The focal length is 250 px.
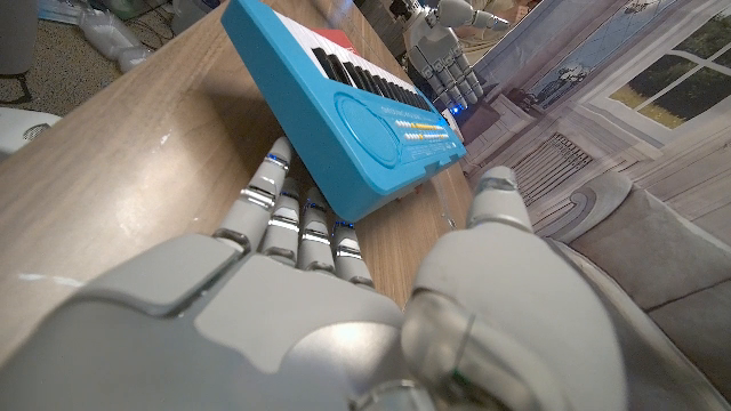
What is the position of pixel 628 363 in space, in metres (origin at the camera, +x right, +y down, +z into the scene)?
(0.469, 0.248, 0.455)

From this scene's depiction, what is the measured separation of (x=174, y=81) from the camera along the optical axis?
17.7cm

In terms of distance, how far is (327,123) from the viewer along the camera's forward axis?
131 mm

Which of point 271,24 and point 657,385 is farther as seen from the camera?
point 657,385

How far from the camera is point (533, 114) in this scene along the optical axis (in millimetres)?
795

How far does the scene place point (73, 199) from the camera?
0.372 feet

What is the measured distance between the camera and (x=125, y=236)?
0.121 m

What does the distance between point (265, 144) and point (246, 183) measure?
47mm

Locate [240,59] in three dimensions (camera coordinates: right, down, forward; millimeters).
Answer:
(-120, -135, 241)

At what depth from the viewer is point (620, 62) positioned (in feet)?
2.207

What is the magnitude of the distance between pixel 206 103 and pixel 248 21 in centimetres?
6.7

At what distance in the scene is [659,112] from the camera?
56.7cm

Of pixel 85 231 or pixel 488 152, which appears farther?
pixel 488 152

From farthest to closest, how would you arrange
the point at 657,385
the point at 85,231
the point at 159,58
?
1. the point at 657,385
2. the point at 159,58
3. the point at 85,231

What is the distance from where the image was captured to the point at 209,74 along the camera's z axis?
20.4cm

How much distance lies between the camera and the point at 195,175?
0.160 metres

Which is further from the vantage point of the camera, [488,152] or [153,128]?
[488,152]

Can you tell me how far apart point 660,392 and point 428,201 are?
48.1 centimetres

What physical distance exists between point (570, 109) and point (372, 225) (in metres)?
0.766

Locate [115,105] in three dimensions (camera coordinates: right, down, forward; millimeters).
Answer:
(-141, -56, 143)

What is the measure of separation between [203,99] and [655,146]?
0.826 metres

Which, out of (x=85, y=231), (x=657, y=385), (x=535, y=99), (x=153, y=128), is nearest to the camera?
(x=85, y=231)

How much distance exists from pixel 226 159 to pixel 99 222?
8.0cm
